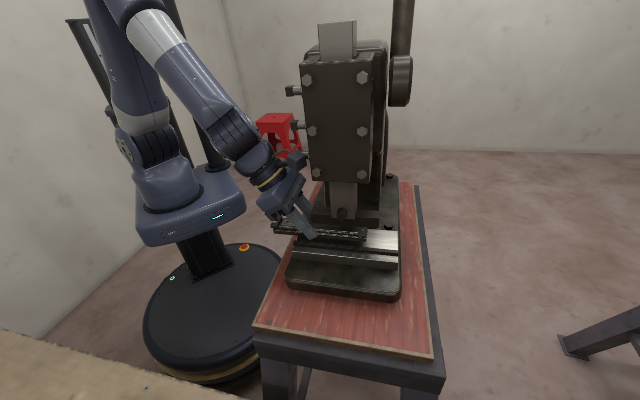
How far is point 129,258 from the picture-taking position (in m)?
1.663

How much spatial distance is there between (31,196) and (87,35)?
0.971m

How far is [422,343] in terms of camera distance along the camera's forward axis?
400mm

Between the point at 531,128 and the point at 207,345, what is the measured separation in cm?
283.2

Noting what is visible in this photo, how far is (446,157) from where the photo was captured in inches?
95.88

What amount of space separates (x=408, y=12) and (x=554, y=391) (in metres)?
1.290

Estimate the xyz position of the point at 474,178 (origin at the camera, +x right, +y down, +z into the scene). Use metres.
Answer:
(1.225, -0.171, 2.102)

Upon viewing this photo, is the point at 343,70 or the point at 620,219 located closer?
the point at 343,70

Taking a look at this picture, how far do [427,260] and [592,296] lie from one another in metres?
1.244

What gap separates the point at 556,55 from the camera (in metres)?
1.977

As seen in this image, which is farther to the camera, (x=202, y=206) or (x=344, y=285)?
(x=202, y=206)

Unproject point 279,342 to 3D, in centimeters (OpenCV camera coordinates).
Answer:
(-6.7, 23.4, 43.5)

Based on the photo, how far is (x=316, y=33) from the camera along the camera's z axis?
2282 mm

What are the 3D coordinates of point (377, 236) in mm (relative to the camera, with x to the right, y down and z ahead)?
(114, 72, 526)

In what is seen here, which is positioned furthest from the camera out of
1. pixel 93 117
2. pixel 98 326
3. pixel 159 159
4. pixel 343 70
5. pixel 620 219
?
pixel 620 219

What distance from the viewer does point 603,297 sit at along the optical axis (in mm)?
1195

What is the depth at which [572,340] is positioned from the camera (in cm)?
101.2

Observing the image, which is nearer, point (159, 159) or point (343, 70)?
point (343, 70)

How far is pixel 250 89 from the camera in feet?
8.890

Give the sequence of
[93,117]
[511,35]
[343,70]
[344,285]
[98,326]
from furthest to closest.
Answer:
[511,35], [93,117], [98,326], [344,285], [343,70]

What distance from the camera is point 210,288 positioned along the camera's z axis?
3.603 feet

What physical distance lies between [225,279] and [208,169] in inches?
19.91

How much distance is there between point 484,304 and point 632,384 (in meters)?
0.473
